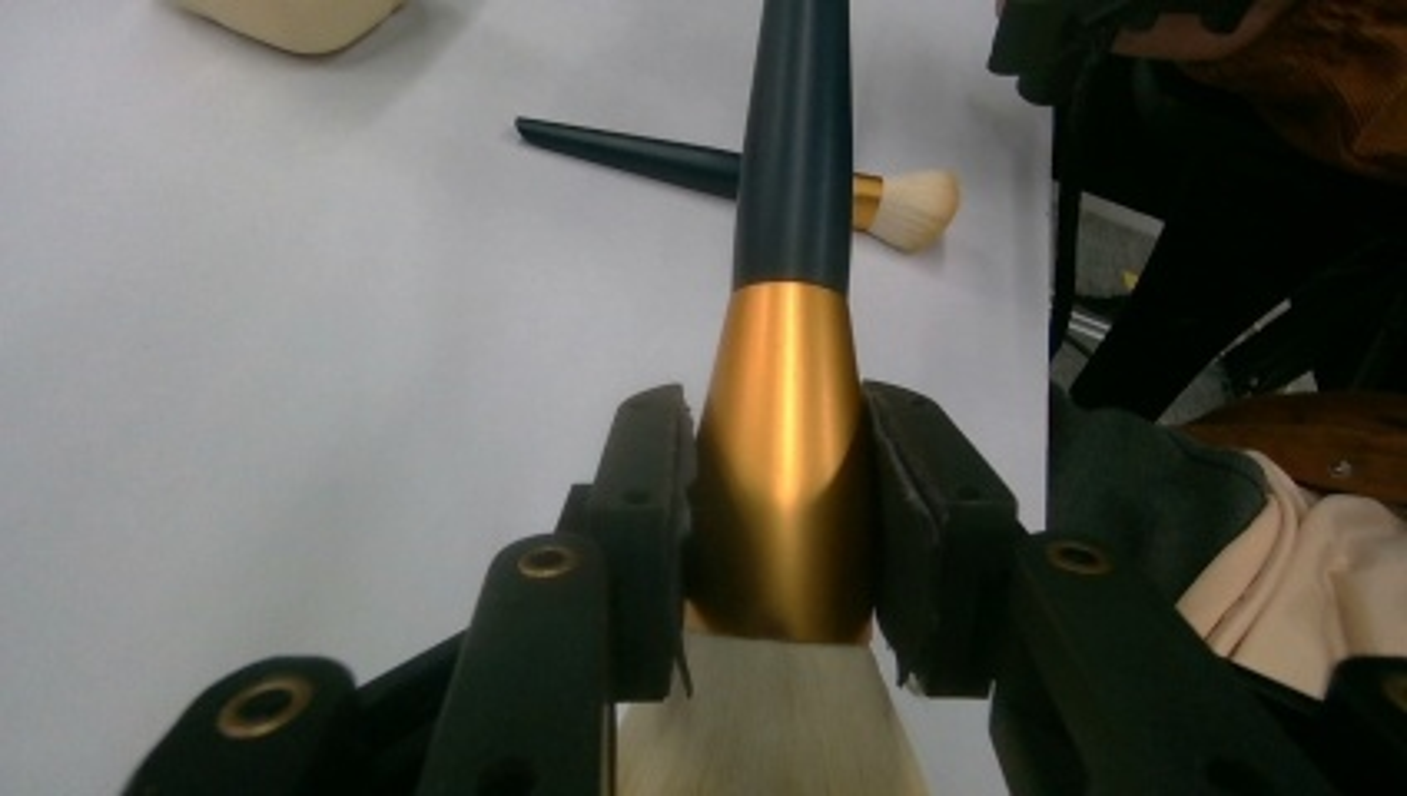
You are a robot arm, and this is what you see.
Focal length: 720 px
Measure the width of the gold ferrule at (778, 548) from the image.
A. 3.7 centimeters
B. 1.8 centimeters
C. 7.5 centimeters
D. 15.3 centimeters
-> B.
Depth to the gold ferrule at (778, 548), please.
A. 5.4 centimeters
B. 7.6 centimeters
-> B.
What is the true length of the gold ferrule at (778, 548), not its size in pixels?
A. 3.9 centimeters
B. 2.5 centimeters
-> A.
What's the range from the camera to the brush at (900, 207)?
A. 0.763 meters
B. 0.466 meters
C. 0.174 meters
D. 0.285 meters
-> D.
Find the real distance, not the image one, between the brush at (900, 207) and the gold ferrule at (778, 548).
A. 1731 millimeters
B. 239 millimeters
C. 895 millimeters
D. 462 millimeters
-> B.
